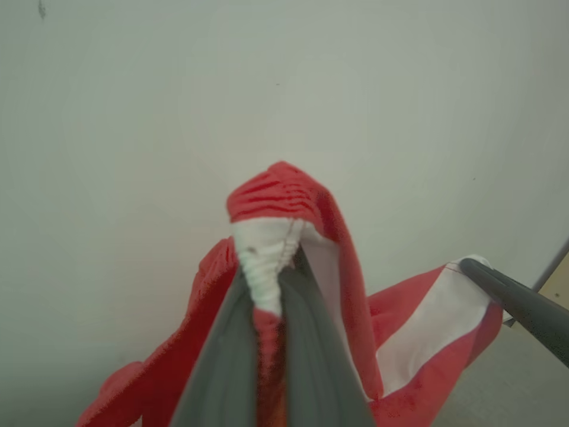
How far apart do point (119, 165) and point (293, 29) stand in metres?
0.188

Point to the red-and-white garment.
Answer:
(424, 322)

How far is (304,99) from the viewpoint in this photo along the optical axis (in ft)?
0.952

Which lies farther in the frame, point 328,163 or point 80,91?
point 328,163

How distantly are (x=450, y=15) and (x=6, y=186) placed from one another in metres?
0.470

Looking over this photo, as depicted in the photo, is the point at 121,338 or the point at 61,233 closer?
the point at 61,233

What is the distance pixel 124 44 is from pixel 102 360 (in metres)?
0.302

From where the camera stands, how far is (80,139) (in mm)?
206

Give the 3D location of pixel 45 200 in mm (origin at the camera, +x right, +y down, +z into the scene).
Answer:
(-182, -11, 208)

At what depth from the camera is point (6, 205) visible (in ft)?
0.644

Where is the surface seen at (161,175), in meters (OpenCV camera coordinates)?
(-0.106, -0.033, 0.247)

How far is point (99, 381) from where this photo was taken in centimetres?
29.7

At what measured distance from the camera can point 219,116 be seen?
25.3cm

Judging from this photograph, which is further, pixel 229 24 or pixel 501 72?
pixel 501 72

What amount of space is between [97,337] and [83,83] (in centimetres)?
23.6

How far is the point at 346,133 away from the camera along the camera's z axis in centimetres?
33.5

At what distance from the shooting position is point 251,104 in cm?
26.4

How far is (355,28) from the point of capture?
28.7cm
